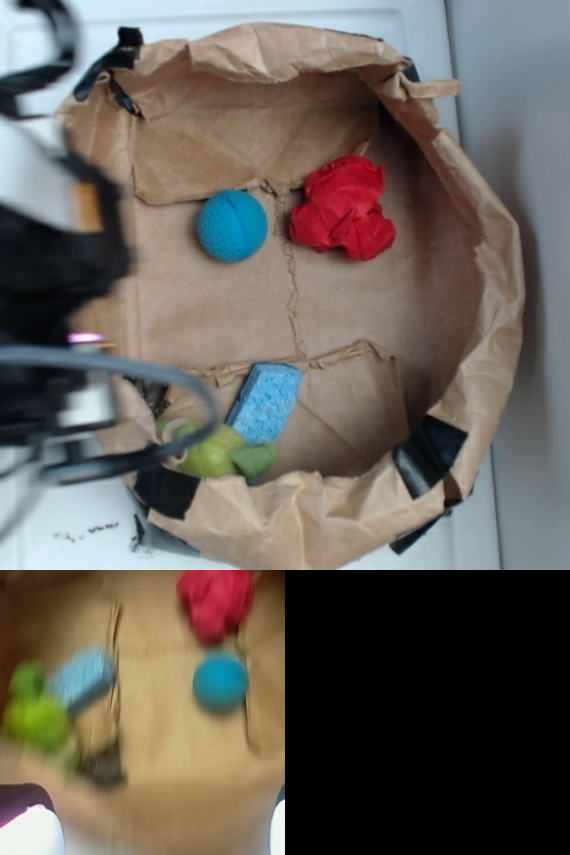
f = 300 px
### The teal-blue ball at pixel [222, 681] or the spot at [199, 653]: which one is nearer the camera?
The teal-blue ball at pixel [222, 681].

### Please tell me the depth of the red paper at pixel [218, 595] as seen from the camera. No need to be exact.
0.19 meters.

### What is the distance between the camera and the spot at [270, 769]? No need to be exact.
0.22 meters.

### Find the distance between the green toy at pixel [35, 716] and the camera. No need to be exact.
0.18 meters.

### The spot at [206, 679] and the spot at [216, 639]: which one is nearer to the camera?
The spot at [206, 679].

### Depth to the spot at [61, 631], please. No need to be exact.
0.24 meters.

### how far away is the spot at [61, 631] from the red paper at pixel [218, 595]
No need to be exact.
0.13 meters.

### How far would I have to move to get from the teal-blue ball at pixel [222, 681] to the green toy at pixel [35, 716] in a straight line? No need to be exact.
0.12 meters.

